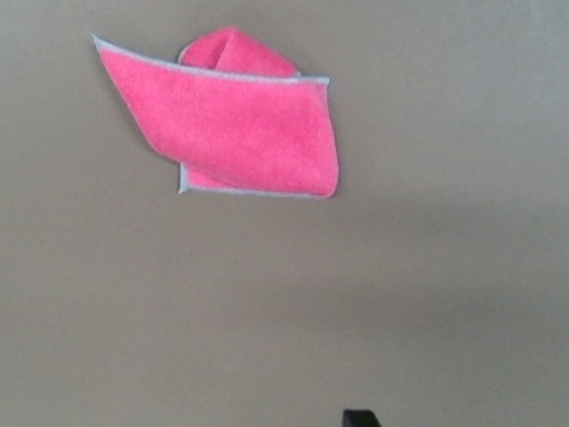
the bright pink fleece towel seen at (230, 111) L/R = right
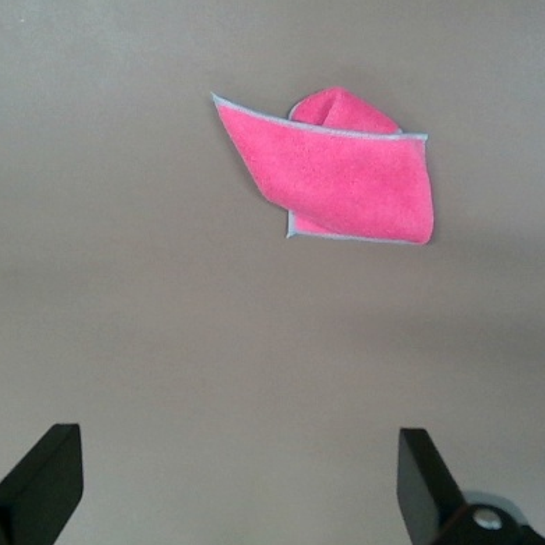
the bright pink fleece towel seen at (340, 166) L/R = right
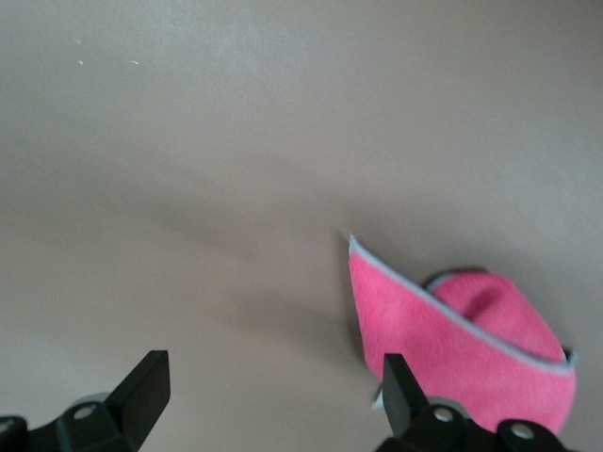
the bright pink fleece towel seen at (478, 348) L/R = right
